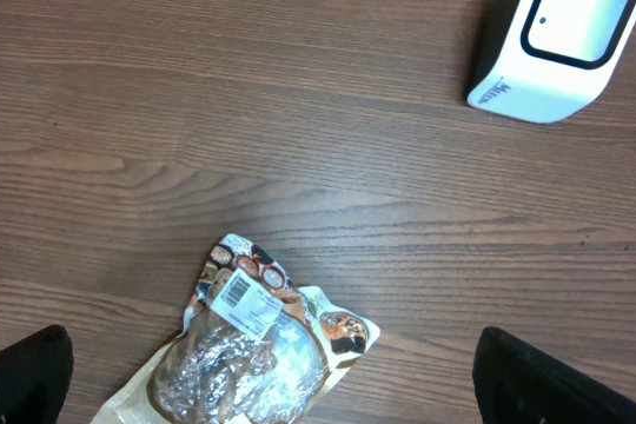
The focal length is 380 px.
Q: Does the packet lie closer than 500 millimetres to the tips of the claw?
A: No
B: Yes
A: B
